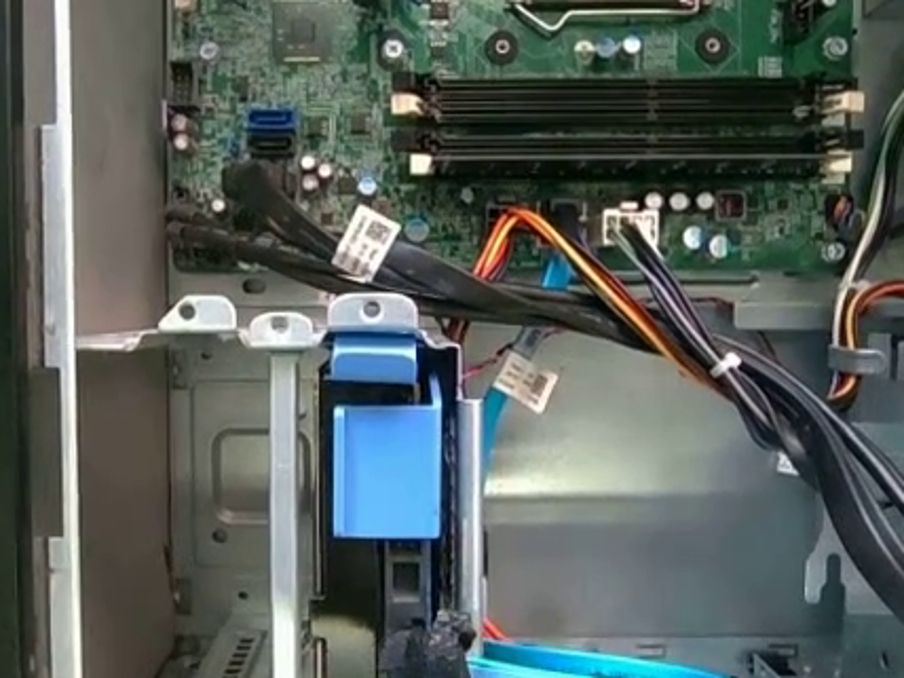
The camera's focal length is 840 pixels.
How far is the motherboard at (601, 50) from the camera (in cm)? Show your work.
Real size ≈ 24.2 cm
Edges: (172, 50), (850, 50)
Apparent size = 850 - 172 = 678 px
Distance = focal length · real size / apparent size = 840 · 24.2 / 678 = 30.0 cm
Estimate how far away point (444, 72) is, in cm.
29.9
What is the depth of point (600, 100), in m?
0.290
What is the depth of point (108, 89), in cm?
22.9
